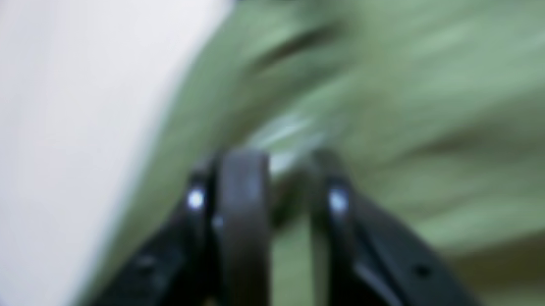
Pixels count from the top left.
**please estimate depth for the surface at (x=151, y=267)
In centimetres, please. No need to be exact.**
The surface at (x=151, y=267) sits about 8 cm away.

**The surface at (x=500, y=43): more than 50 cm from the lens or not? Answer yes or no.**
No

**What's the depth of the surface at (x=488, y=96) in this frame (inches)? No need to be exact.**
About 8 in from the camera.

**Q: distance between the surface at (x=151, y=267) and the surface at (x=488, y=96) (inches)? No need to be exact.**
6 in

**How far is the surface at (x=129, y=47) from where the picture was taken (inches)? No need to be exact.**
Somewhere near 9 in.

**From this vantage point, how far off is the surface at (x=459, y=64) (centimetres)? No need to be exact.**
Close to 20 cm.

